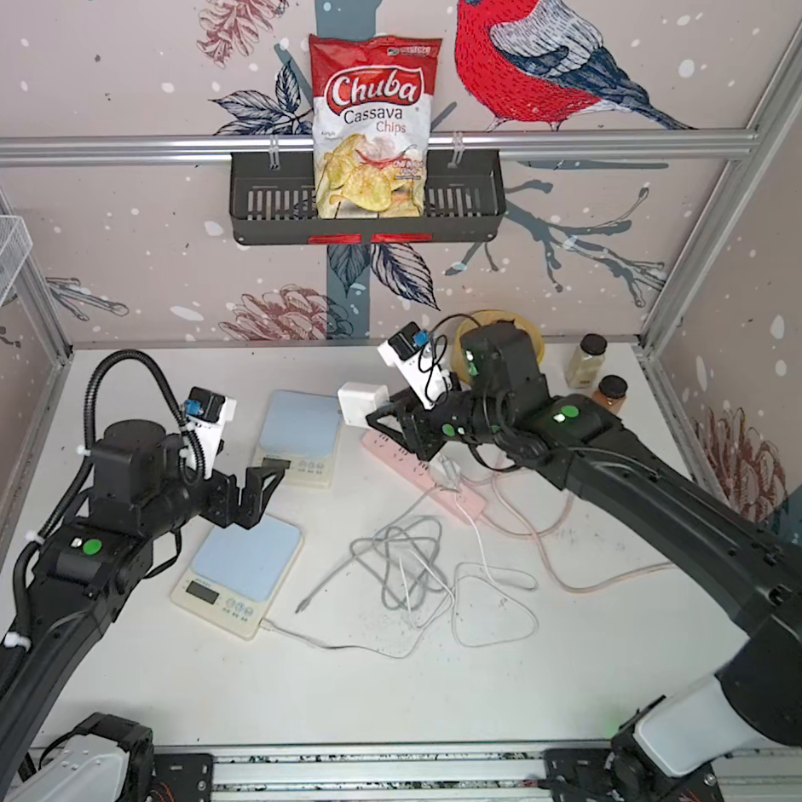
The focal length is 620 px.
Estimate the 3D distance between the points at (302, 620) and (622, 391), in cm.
63.6
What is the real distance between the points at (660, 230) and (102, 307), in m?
1.053
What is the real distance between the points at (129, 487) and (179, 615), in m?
0.407
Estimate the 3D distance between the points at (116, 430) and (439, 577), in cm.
54.4
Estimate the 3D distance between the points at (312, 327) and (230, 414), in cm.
60.3
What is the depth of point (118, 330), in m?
1.250
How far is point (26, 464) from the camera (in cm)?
111.8
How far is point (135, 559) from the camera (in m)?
0.549
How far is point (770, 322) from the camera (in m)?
0.946
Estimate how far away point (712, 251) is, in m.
1.077
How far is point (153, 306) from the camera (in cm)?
122.3
